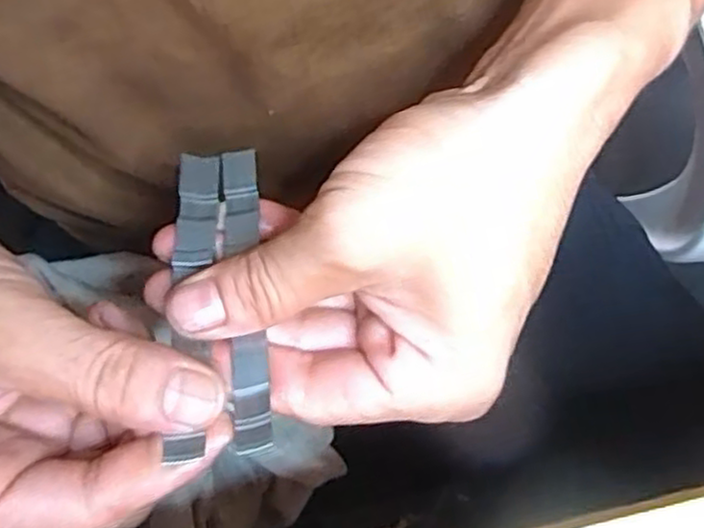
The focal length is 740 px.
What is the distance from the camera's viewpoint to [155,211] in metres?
0.33

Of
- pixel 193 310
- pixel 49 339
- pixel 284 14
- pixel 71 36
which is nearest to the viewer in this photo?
pixel 49 339

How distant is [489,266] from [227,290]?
7.5 cm

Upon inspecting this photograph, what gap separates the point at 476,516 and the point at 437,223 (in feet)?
2.46

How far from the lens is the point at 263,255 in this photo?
211 millimetres

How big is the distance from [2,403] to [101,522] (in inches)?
1.68

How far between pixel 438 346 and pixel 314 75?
129 mm

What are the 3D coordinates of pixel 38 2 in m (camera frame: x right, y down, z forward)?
(-0.111, -0.093, 0.263)

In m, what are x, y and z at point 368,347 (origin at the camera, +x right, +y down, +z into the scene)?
(0.005, 0.024, 0.215)

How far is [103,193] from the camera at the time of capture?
34.5cm

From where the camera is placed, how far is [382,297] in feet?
0.68

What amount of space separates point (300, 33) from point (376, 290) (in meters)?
0.10

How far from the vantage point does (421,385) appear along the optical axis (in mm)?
204

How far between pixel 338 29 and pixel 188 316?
0.12 m

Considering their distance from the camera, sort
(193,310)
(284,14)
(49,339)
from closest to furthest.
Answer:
(49,339) < (193,310) < (284,14)

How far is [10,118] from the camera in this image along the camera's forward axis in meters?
0.34

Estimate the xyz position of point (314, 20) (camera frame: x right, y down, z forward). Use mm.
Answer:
(-13, -82, 248)

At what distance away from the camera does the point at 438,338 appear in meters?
0.20

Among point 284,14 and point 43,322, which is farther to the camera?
point 284,14

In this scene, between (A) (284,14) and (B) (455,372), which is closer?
(B) (455,372)

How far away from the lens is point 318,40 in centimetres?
26.3

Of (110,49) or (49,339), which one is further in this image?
(110,49)

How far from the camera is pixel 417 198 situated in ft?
0.63
